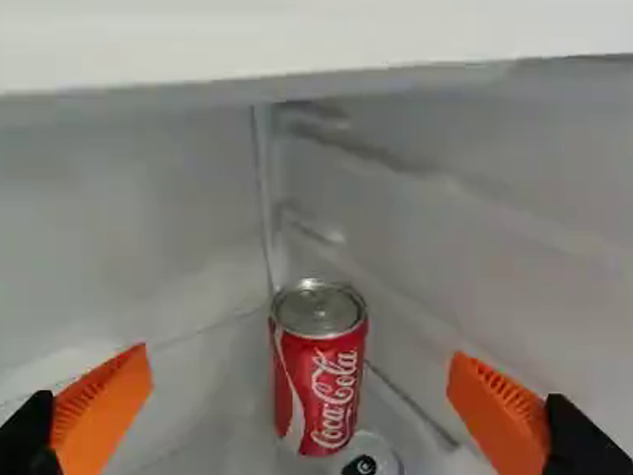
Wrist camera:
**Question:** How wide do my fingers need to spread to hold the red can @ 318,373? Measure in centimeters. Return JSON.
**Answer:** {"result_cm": 5.1}

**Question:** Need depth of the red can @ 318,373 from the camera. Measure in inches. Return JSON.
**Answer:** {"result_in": 8.1}

